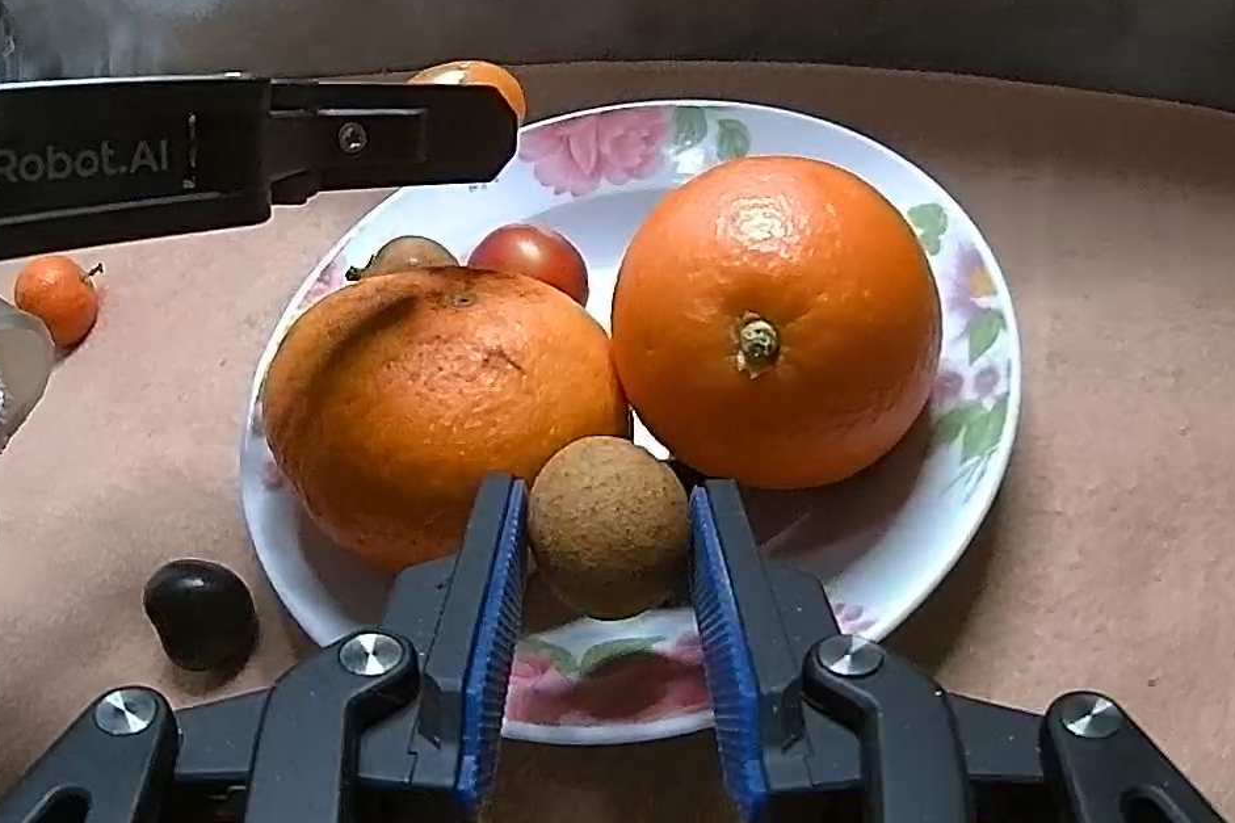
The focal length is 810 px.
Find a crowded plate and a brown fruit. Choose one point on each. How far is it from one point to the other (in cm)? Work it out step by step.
Crowded plate: pixel (978, 310), depth ≈ 16.1 cm
Brown fruit: pixel (607, 544), depth ≈ 10.9 cm
Offset in the image plane ≈ 8.6 cm
Depth offset = 16.1 - 10.9 = 5.2 cm
Straight-line distance = √(offset in the image plane² + depth offset²) = √(8.6² + 5.2²) = 10.0 cm
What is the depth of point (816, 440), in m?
0.127
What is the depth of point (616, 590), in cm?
11.0
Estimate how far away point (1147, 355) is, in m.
0.169
